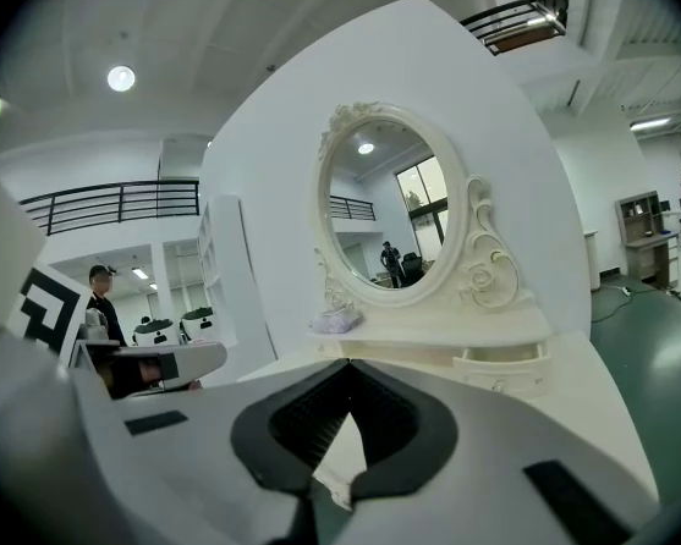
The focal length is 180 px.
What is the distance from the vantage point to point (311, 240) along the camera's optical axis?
78.3 cm

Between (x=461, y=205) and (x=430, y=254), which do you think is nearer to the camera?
(x=461, y=205)

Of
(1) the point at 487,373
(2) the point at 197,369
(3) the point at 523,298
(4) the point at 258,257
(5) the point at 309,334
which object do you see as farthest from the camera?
(4) the point at 258,257

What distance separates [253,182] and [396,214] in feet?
3.542

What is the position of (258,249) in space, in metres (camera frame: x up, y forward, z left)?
(0.152, 1.212, 0.561)

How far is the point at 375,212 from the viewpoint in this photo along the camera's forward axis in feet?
1.878

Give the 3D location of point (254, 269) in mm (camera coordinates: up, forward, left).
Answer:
(21, 1315, 635)

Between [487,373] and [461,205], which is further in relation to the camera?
[461,205]

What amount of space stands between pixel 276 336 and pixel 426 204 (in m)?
1.231

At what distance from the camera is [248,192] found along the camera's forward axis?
1.214 metres

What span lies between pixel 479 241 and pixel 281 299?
102.2 centimetres

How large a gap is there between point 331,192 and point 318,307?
0.495 m

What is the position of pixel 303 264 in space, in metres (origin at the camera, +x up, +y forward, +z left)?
(0.036, 0.854, 0.171)

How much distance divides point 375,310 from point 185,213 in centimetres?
392.1

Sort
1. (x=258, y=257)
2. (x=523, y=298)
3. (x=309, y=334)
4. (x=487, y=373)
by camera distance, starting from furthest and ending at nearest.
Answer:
(x=258, y=257)
(x=309, y=334)
(x=523, y=298)
(x=487, y=373)

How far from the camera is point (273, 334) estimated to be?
4.271ft

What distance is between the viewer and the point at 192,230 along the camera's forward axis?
2.744 meters

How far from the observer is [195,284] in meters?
3.520

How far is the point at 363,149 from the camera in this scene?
0.549 meters

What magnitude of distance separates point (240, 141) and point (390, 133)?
1.468m

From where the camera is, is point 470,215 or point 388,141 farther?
point 388,141

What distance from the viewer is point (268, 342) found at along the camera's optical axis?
4.451 ft

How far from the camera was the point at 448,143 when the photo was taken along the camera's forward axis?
0.353m
